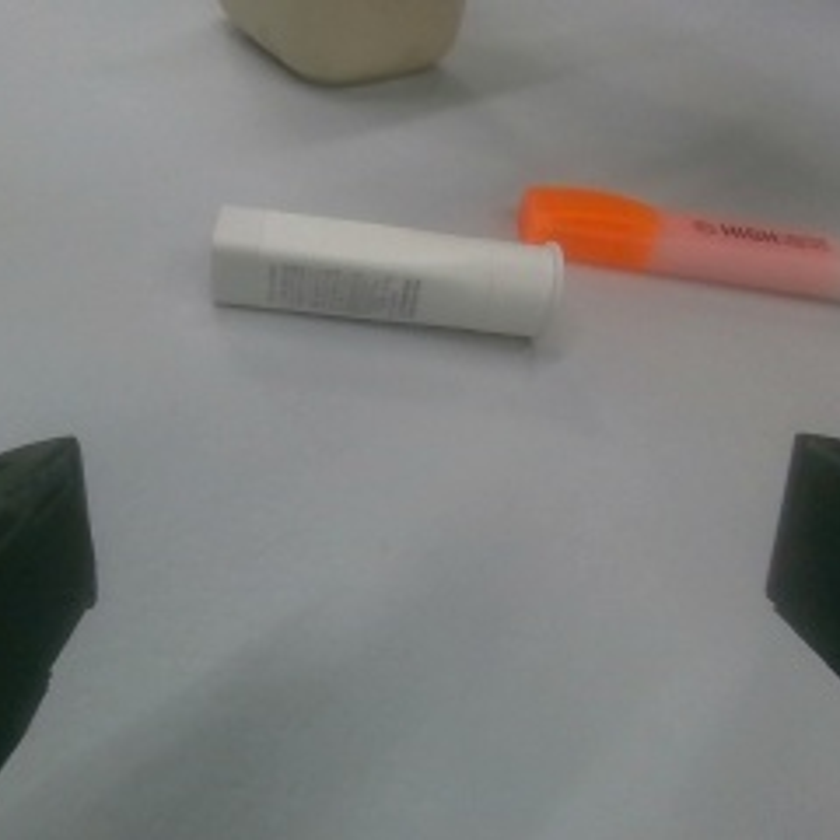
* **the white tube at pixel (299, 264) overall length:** 8.8cm.
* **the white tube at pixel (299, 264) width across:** 2.3cm.
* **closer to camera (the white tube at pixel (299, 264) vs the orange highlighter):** The white tube.
